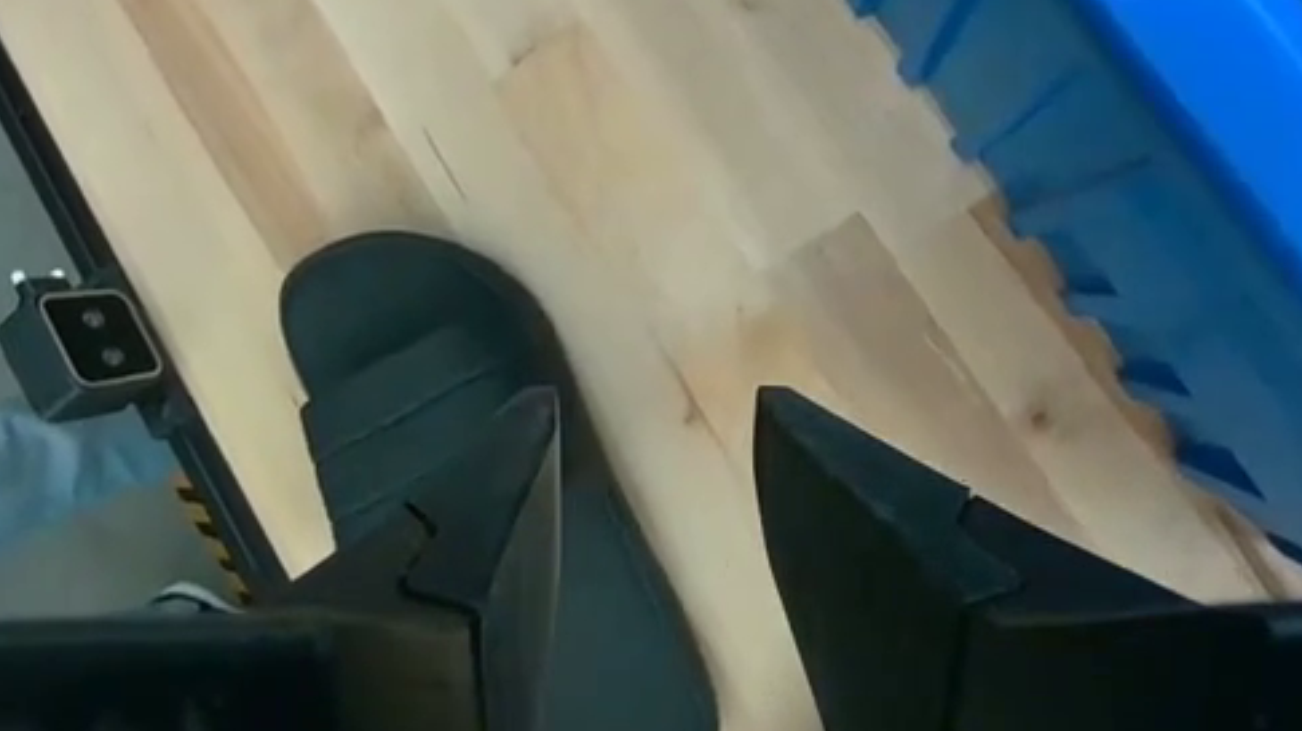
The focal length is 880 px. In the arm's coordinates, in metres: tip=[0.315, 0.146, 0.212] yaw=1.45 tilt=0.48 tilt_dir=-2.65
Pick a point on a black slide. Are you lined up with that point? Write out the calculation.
Black slide: pixel (421, 336)
Where the gripper would land: (797, 340)
Error right in the image ≈ -0.124 m
Error up in the image ≈ 0.002 m
Image right, in the arm's axes = (cos(yaw), sin(yaw)) = (cos(1.45), sin(1.45)) = (0.121, 0.993)
Image up, in the arm's axes = (-sin(yaw), cos(yaw)) = (-0.993, 0.121)
Move = error right · image right + error up · image up = -0.124 · (0.121, 0.993) + 0.002 · (-0.993, 0.121) = (-0.017, -0.123) m
New position = tip + move = (0.315, 0.146) + (-0.017, -0.123) = (0.298, 0.023) m
Length of the move = √((-0.017)² + (-0.123)²) = 0.124 m
Lined up (within 0.02 m)? 0.124 ≥ 0.02, so no
